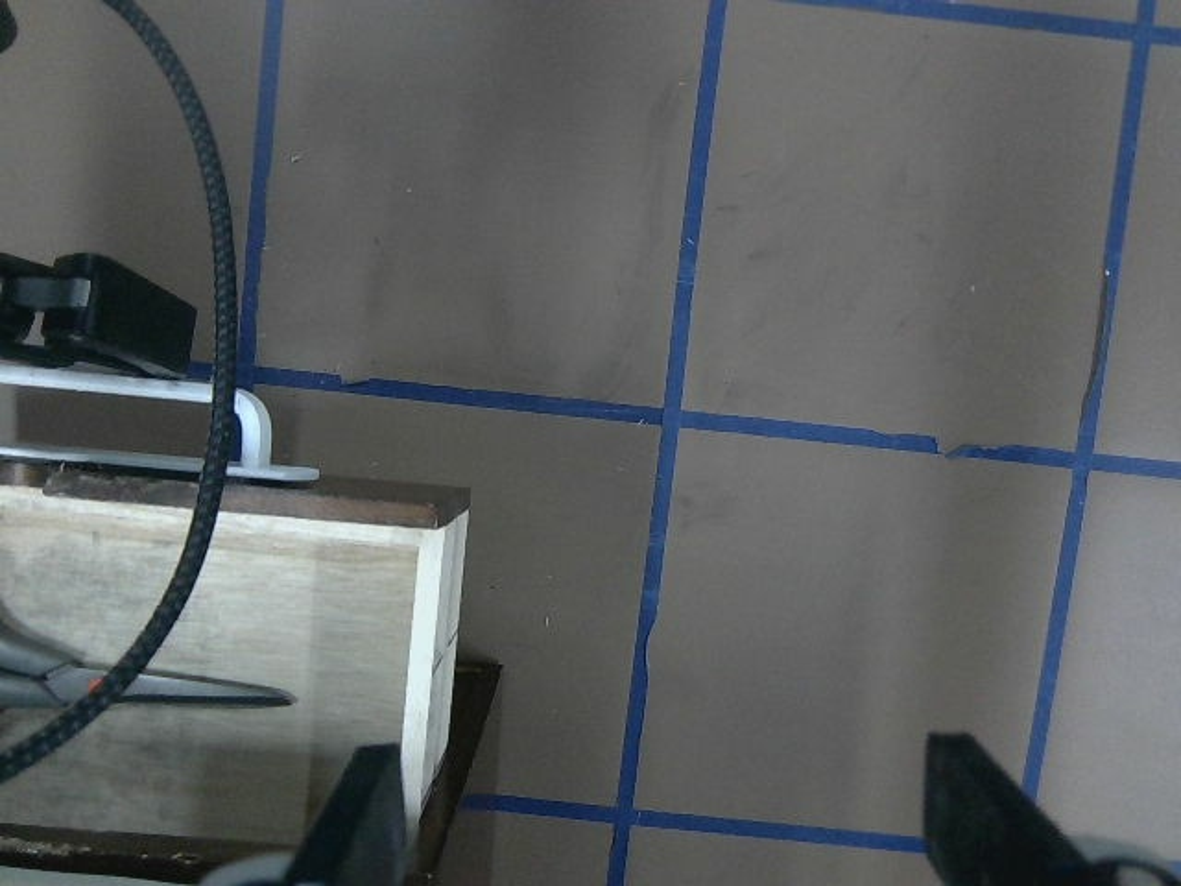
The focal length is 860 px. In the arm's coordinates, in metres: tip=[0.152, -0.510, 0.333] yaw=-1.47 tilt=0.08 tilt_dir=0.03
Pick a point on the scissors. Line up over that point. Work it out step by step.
Scissors: at (43, 674)
Spot straight below the gripper: (617, 532)
Gap right in the image ≈ -0.256 m
Gap up in the image ≈ -0.042 m
Image right, in the arm's axes = (cos(yaw), sin(yaw)) = (cos(-1.47), sin(-1.47)) = (0.101, -0.995)
Image up, in the arm's axes = (-sin(yaw), cos(yaw)) = (0.995, 0.101)
Move = gap right × image right + gap up × image up = -0.256 × (0.101, -0.995) + (-0.042) × (0.995, 0.101) = (-0.068, 0.250) m
Target = tip + move = (0.152, -0.510) + (-0.068, 0.250) = (0.084, -0.260) m
Length of the move = √((-0.068)² + 0.250²) = 0.259 m
Lined up before the move (within 0.02 m)? 0.259 ≥ 0.02, so no
